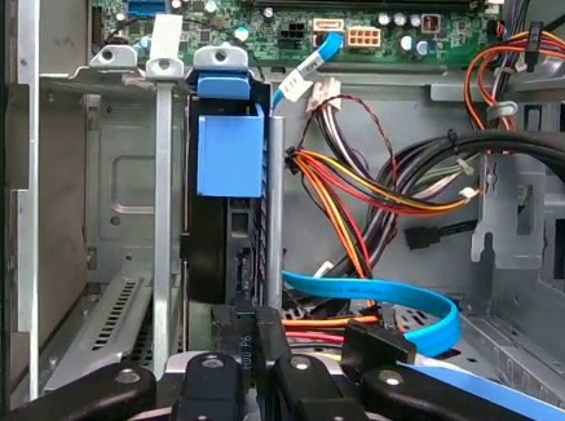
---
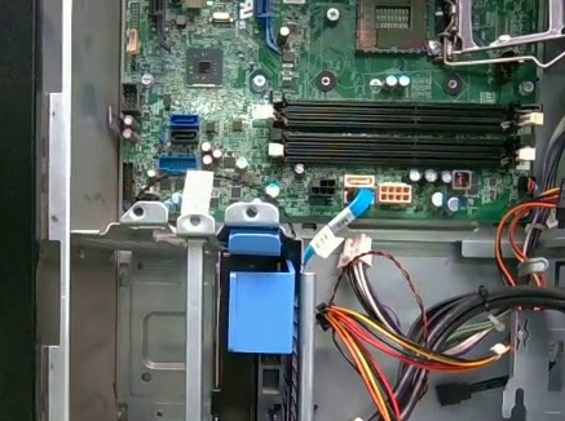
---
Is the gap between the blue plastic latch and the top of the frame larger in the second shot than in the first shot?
Yes.
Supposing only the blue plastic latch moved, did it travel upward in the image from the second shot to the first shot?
Yes.
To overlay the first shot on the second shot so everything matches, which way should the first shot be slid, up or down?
Down.
